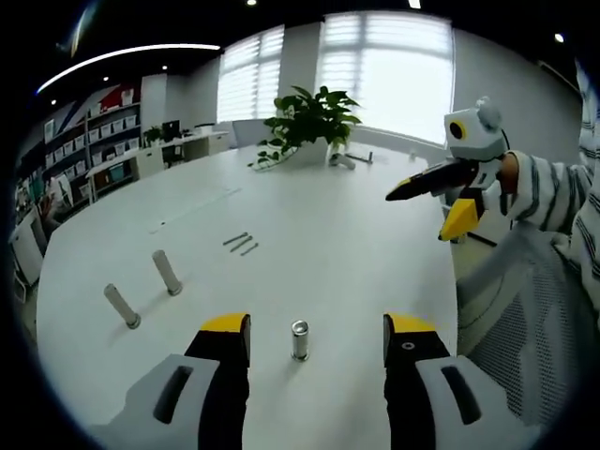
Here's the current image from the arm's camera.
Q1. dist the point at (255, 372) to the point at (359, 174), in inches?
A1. about 29.4 inches

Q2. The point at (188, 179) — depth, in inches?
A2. about 24.4 inches

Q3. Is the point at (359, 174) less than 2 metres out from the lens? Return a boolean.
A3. true

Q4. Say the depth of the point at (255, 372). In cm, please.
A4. about 15.3 centimetres

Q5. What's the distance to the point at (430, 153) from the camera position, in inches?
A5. about 73.3 inches

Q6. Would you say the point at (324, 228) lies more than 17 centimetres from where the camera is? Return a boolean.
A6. true

